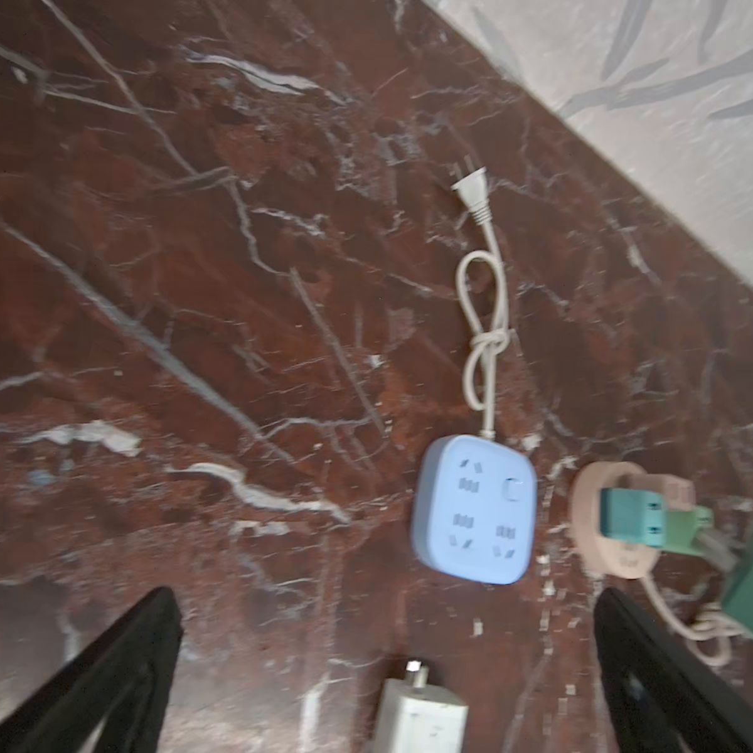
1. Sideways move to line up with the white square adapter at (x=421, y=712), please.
From here, 2.2cm to the right.
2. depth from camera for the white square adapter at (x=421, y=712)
27.8cm.
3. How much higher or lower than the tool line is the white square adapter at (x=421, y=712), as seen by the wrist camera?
You need 22.3cm down.
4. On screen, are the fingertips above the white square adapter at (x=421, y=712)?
Yes.
